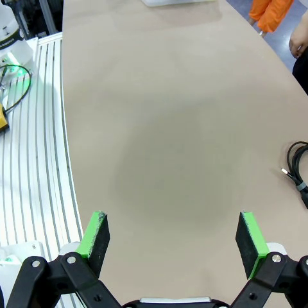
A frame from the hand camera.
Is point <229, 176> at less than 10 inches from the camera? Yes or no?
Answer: no
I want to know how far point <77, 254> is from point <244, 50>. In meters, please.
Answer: I'd say 0.652 meters.
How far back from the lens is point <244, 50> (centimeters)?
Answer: Somewhere near 57.3 centimeters.
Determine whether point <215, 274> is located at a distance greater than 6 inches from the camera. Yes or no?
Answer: yes
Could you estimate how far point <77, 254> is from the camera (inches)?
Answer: The depth is 3.6 inches.
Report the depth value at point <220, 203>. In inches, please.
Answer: Somewhere near 15.3 inches.
